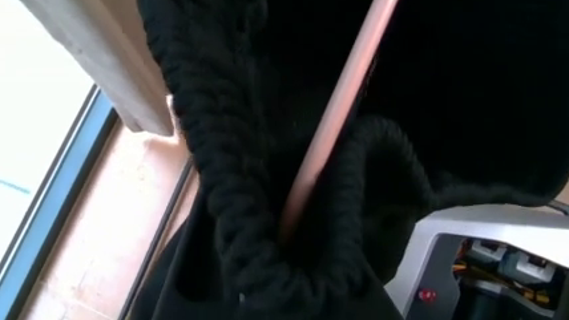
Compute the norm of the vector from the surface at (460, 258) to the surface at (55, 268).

Approximately 112 centimetres.

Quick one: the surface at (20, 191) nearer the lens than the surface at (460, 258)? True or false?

False.

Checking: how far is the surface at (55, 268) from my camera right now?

Approximately 123 centimetres.

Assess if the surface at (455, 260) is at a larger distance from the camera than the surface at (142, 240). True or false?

False.

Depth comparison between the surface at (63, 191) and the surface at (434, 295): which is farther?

The surface at (63, 191).

